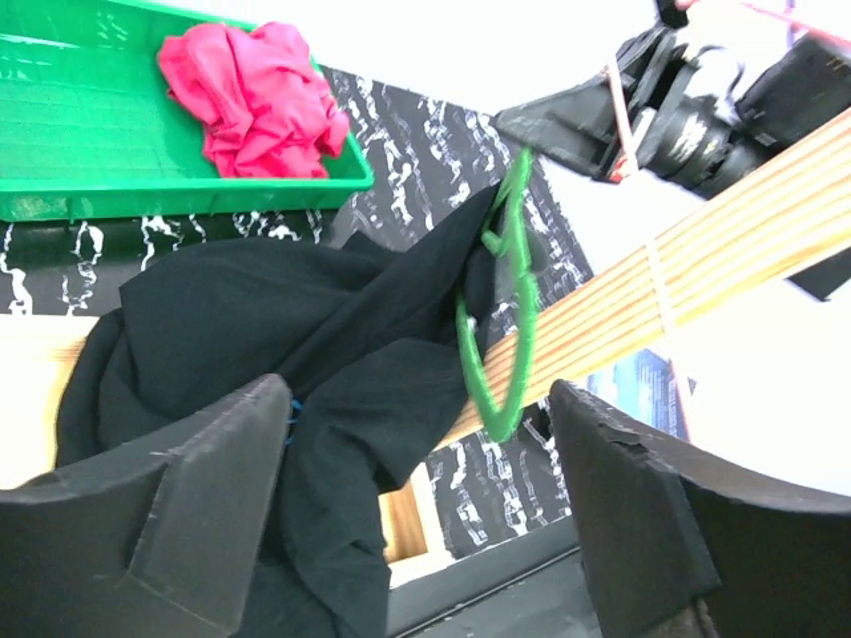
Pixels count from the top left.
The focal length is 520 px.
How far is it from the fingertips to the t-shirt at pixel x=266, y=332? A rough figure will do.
Approximately 289 mm.

